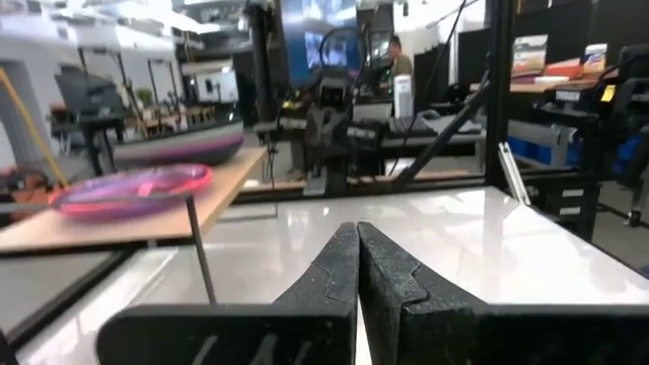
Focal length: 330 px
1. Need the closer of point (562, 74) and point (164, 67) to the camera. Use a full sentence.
Comparing point (562, 74) and point (164, 67), the smaller distance from the camera belongs to point (562, 74).
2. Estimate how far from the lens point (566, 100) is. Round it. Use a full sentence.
The distance between the camera and point (566, 100) comes out to 0.7 m.
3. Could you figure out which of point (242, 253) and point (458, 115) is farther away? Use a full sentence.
Of point (242, 253) and point (458, 115), the one farther from the camera is point (458, 115).
